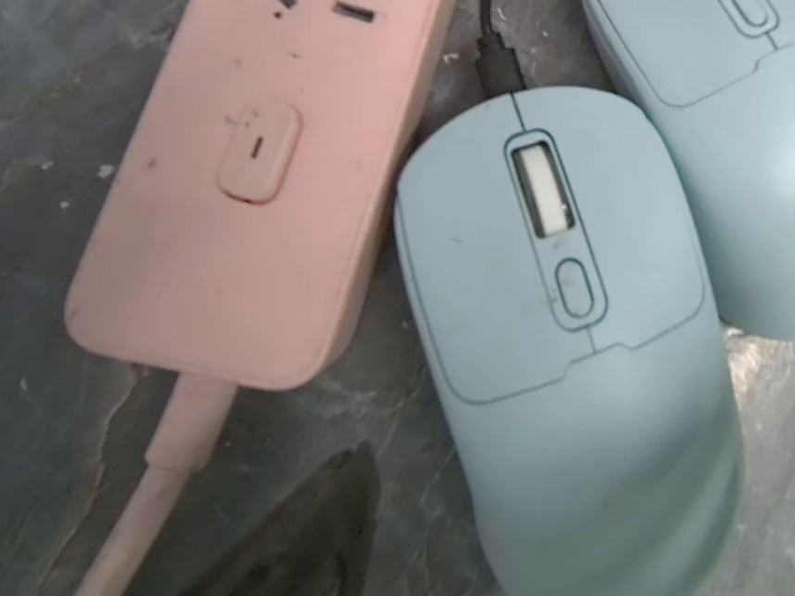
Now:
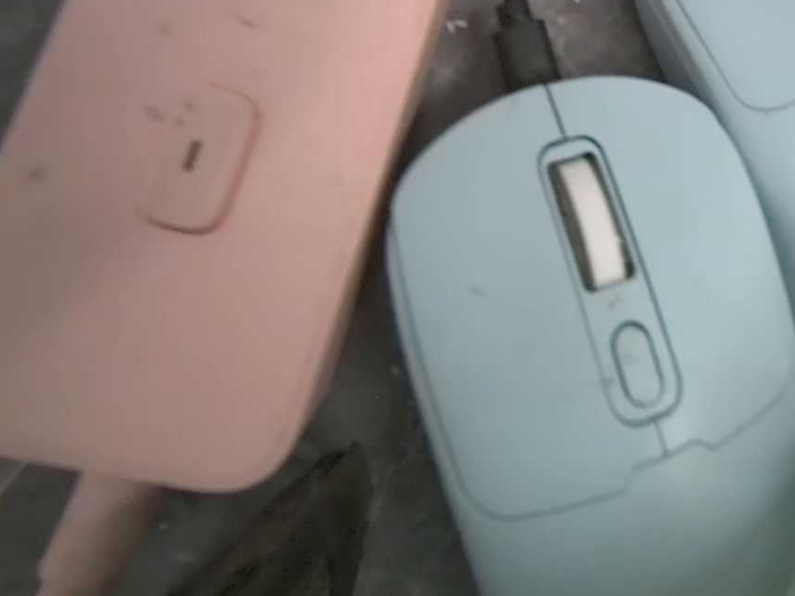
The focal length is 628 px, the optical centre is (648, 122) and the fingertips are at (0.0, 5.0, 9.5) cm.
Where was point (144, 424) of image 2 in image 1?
[223, 337]
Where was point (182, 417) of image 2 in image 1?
[250, 333]
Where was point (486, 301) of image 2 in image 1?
[465, 247]
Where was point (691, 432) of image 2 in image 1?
[615, 337]
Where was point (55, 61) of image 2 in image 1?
[163, 88]
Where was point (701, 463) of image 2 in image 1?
[623, 359]
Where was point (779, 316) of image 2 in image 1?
[691, 256]
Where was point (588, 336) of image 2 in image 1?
[538, 268]
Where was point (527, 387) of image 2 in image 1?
[491, 303]
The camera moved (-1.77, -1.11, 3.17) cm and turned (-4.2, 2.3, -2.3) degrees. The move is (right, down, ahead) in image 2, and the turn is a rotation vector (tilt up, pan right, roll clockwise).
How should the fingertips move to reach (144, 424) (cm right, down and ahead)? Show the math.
Match in image 1: (223, 337)
Lens distortion: small
Without the rotation = (223, 337) rotated by (4.2, -2.3, 2.3) degrees = (187, 274)
Disparity in y = 274 − 424 = -150 px
Pixels from centre = 274 − 122 = 152 px
Depth = (focal length × move down − pixels from centre × move ahead) ÷ disparity = (628 × (-1.11) − 152 × 3.17) ÷ (-150) = (-697.08 − 481.84) ÷ (-150) = -1178.92 ÷ (-150) = 7.9 cm
Right of the camera ≈ -6.3 cm
Down from the camera ≈ 3.6 cm
From the fingertips = (right, down, depth) − fingertips = (-6.3, 3.6, 7.9) − (0.0, 5.0, 9.5) = (-6.3, -1.4, -1.6) cm
Between the fingers? no
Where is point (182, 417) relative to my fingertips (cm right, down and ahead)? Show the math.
Match in image 1: (250, 333)
Lens distortion: small
Without the rotation = (250, 333) rotated by (4.2, -2.3, 2.3) degrees = (215, 271)
Disparity in y = 271 − 417 = -146 px
Pixels from centre = 271 − 122 = 149 px
Depth = (focal length × move down − pixels from centre × move ahead) ÷ disparity = (628 × (-1.11) − 149 × 3.17) ÷ (-146) = (-697.08 − 472.33) ÷ (-146) = -1169.41 ÷ (-146) = 8.0 cm
Right of the camera ≈ -6.0 cm
Down from the camera ≈ 3.5 cm
From the fingertips = (right, down, depth) − fingertips = (-6.0, 3.5, 8.0) − (0.0, 5.0, 9.5) = (-6.0, -1.5, -1.5) cm
Between the fingers? no
